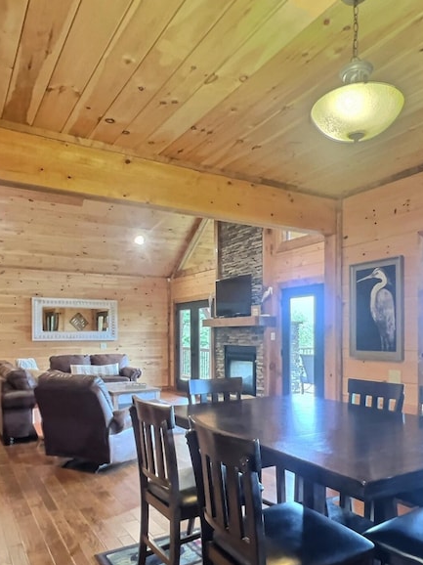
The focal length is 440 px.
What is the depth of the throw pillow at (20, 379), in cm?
546.9
